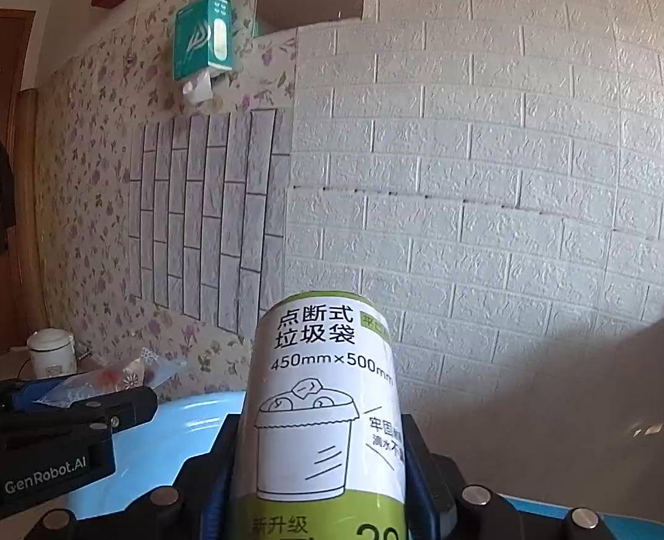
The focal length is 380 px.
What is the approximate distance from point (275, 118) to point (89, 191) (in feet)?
3.08

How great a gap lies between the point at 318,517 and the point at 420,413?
0.81 meters

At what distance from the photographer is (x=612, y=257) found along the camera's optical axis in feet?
1.87

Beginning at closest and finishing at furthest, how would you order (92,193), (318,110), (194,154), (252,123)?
(318,110)
(252,123)
(194,154)
(92,193)

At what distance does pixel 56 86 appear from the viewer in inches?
53.84

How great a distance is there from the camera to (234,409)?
0.33 meters

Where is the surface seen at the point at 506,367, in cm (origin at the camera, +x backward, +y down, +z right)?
(-69.5, 18.6, 35.5)

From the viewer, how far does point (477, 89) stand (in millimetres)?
642

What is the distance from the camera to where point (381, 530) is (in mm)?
63

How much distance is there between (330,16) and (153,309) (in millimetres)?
1030

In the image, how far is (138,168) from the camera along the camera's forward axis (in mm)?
1112

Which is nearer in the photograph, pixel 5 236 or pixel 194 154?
pixel 194 154

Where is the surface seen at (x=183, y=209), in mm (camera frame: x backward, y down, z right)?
(-1036, -184, -424)

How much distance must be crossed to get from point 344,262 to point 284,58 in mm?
519

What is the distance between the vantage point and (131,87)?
1082mm

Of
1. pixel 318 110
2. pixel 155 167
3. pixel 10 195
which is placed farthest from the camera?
pixel 10 195

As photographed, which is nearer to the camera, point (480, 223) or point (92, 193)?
point (480, 223)

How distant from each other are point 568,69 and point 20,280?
97.86 inches

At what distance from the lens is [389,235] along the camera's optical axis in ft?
2.54

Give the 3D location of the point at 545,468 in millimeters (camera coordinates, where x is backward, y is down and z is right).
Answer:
(-665, 422, 485)

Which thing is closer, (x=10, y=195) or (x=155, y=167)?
(x=155, y=167)

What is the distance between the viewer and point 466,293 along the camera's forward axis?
2.357ft

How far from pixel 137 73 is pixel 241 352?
101.2cm
